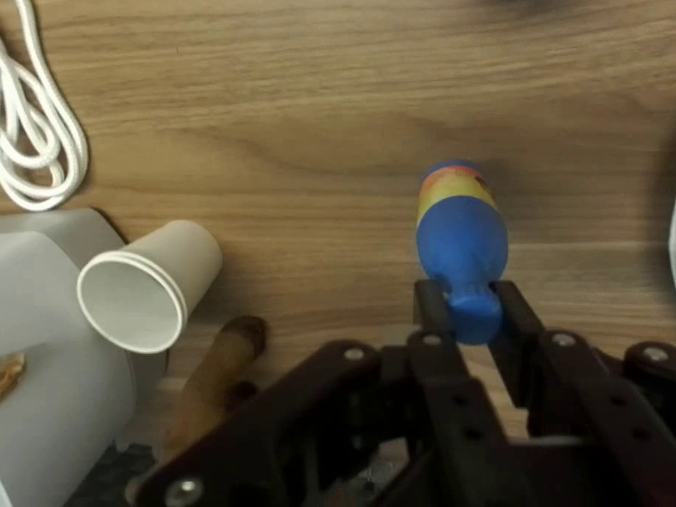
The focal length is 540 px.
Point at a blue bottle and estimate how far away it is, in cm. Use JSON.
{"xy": [459, 227], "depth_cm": 18.5}
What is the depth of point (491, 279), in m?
0.176
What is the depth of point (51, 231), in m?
0.314
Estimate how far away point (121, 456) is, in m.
0.460
